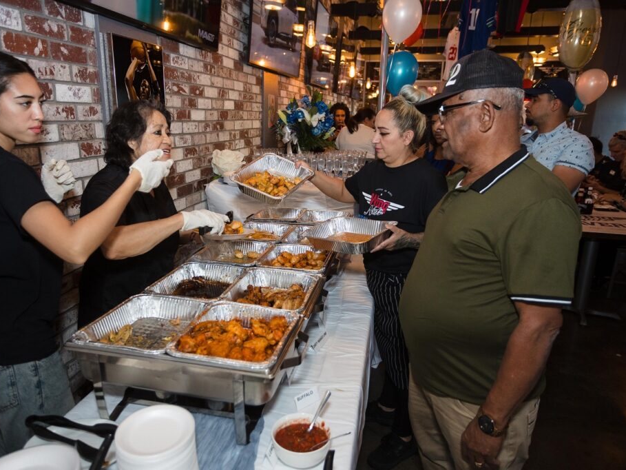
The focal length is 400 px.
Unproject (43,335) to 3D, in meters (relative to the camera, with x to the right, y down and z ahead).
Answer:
(-0.95, 0.35, 1.37)

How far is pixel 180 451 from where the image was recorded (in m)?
0.84

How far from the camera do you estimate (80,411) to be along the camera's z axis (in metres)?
1.29

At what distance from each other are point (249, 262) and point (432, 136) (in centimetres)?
241

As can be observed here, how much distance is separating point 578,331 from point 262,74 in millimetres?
4385

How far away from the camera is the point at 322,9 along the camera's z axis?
6206 mm

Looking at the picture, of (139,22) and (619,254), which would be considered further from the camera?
(619,254)

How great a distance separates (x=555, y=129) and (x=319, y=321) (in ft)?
7.77

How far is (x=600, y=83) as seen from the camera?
7346 millimetres

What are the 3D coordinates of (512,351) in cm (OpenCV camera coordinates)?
(61, 35, 123)

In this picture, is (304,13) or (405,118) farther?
(304,13)

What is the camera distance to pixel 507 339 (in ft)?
4.41

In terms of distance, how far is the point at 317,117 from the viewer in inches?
160

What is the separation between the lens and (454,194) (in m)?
1.46

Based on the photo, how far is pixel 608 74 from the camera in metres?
10.3

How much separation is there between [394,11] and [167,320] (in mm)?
4149

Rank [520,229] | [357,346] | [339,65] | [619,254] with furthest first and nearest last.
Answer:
[339,65], [619,254], [357,346], [520,229]

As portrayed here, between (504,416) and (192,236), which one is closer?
(504,416)

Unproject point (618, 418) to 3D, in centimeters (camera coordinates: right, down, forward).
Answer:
(222, 134, 297)

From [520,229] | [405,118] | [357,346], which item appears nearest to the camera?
[520,229]

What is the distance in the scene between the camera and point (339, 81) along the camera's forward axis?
26.4 feet

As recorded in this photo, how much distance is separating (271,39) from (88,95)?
8.94 feet

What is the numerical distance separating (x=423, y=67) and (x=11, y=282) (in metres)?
16.8
